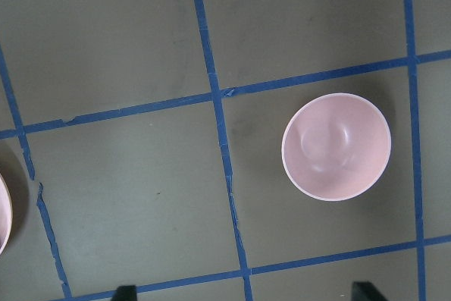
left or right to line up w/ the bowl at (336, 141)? right
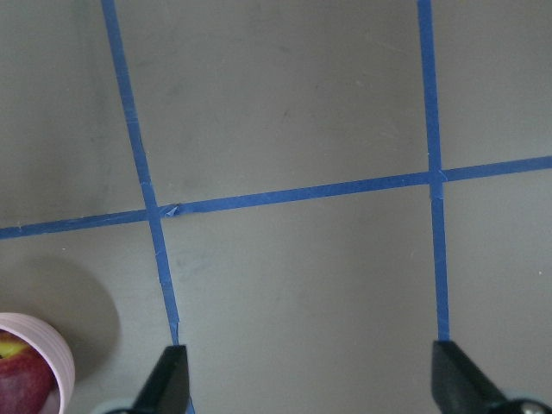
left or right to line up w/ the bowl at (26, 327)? left
